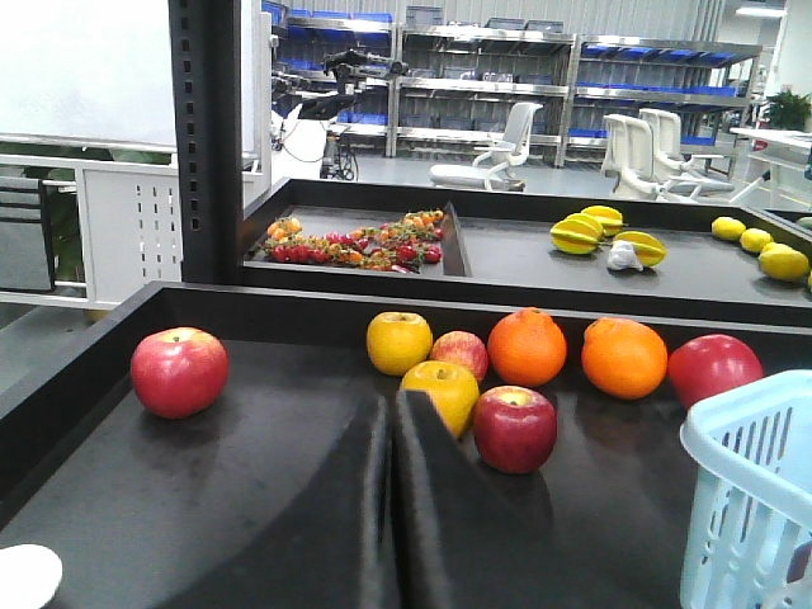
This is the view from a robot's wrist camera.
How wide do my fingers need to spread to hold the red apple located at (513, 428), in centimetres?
8 cm.
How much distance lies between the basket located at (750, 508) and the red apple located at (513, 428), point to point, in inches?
9 in.
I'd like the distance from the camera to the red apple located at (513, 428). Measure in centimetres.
57 cm.
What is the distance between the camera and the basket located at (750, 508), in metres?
0.38 m.
